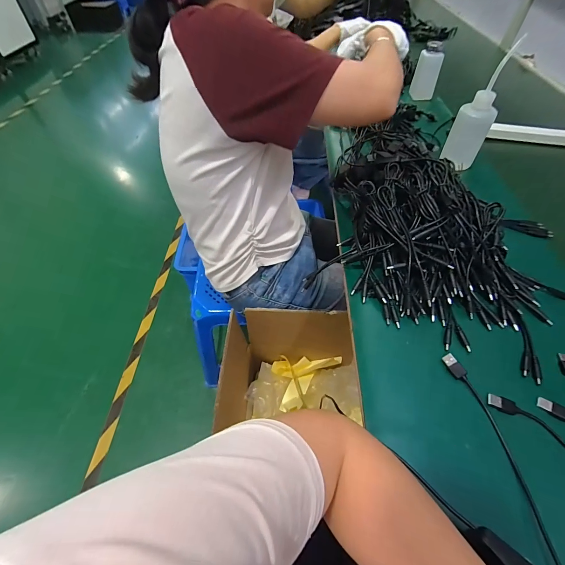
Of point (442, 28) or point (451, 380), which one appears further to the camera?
point (442, 28)

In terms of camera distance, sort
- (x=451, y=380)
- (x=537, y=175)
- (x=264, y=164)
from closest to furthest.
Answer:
(x=451, y=380) < (x=264, y=164) < (x=537, y=175)

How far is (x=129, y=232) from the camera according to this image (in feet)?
7.53

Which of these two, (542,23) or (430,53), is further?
(542,23)

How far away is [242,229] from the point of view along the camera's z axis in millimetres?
567

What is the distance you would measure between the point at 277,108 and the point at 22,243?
1983mm

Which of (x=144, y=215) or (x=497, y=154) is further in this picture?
(x=144, y=215)

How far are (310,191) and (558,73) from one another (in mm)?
1006

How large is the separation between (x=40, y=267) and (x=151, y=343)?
122.6 cm

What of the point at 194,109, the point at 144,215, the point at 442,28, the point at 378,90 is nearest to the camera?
the point at 378,90

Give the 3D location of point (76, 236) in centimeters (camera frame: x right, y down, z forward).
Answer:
(-140.0, -31.2, 197.7)

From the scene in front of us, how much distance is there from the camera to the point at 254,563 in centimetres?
13.7

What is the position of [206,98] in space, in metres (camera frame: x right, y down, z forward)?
(-0.112, -0.270, 0.427)

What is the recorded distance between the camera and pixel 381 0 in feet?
4.04

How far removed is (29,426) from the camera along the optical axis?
1.73 m

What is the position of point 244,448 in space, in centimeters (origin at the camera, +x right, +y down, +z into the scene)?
(-2.4, 10.4, 18.3)

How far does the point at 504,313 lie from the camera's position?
1.300 ft

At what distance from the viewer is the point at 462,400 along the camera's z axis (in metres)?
0.34

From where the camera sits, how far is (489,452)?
0.30 meters

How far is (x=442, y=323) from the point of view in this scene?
39.2cm

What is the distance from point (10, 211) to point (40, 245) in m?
0.23

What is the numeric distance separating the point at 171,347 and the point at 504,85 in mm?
1667

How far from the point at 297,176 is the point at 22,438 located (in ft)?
7.04
